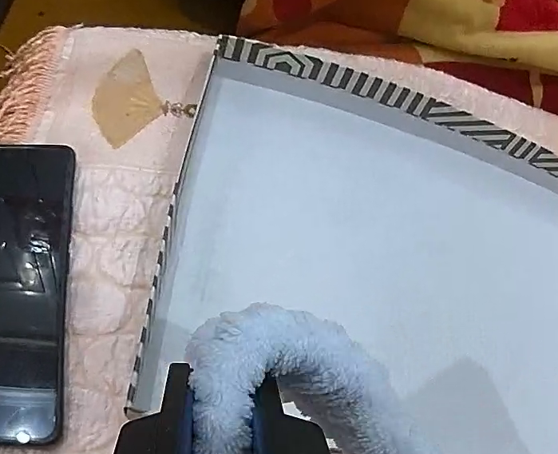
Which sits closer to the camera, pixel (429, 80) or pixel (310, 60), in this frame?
Should be pixel (310, 60).
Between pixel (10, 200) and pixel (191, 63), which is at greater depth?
pixel (191, 63)
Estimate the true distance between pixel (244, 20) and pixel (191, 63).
About 5.5 centimeters.
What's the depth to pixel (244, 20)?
It's about 32.4 centimeters away.
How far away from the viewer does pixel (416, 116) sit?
Somewhere near 32.4 centimeters.
